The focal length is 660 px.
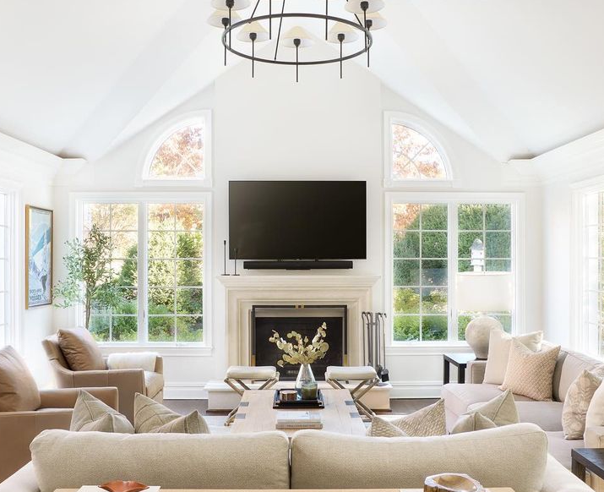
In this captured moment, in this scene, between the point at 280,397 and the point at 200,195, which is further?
the point at 200,195

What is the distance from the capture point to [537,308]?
23.8ft

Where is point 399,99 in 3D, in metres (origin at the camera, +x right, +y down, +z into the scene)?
(1.07, -1.61, 7.38)

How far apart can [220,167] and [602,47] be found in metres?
4.04

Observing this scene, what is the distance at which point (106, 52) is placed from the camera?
5.50 m

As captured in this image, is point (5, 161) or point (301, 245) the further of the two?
point (301, 245)

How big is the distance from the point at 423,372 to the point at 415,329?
0.48m

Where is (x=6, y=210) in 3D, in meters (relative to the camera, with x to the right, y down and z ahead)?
(-2.75, -0.32, 6.24)

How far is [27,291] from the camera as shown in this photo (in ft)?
21.1

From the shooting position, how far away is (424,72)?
6194 mm

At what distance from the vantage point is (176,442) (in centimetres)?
223

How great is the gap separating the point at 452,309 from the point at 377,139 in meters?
2.05

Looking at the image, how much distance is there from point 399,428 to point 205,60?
4858 mm

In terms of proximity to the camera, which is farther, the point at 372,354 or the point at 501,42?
the point at 372,354

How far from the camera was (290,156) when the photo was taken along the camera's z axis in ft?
23.8

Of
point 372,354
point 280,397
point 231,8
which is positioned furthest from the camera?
point 372,354

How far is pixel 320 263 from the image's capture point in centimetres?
717

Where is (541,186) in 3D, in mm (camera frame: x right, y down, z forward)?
(2626, -650, 7307)

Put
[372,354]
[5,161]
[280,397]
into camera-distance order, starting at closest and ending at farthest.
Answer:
[280,397]
[5,161]
[372,354]

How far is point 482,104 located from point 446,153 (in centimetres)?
111

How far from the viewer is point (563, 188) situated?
6698 millimetres

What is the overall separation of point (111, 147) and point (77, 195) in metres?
0.65

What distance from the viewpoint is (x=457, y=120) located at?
6.82m
